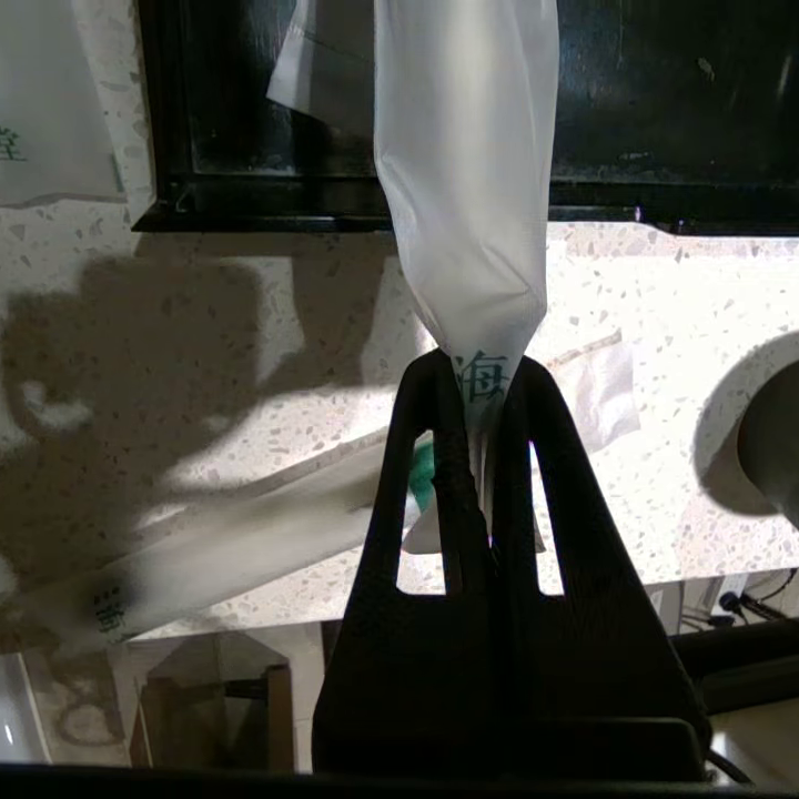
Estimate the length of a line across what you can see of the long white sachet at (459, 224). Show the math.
True size ≈ 2.5 cm
Edge pixels: (393, 224), (546, 224)
Size in the image = 546 - 393 = 153 px
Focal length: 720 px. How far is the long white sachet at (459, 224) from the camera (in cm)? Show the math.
Distance = focal length · true size / size in the image = 720 · 2.5 / 153 = 11.8 cm
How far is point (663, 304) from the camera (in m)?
0.25
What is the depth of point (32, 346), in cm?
21.2
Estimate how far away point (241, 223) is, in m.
0.16
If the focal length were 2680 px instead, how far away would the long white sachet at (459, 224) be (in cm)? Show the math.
Distance = focal length · true size / size in the image = 2680 · 2.5 / 153 = 43.8 cm
